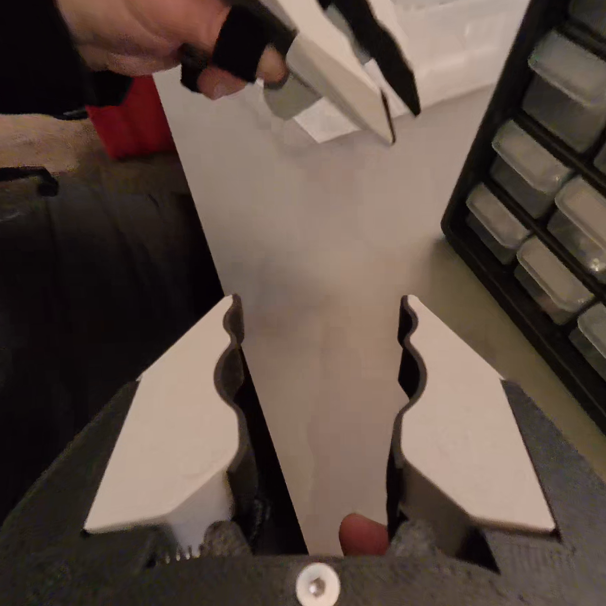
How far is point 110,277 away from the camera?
30.6 cm

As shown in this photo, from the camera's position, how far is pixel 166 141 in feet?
4.836

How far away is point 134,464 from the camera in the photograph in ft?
0.227

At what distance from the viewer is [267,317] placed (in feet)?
0.931

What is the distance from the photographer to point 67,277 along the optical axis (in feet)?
0.999

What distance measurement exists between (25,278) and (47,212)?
8.0 centimetres

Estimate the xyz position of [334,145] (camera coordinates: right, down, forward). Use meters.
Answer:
(0.036, -0.166, 0.409)

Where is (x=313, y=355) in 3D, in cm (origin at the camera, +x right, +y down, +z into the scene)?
(0.9, 4.0, 26.5)

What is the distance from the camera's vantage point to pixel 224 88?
9.22 inches

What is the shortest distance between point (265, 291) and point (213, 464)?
0.763ft

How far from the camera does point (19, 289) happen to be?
292mm

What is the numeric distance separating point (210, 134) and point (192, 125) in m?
0.027

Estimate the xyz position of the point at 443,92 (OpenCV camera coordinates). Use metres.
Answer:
(0.168, -0.245, 0.450)

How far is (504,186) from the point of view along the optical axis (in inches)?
10.32

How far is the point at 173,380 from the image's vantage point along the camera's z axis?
90mm
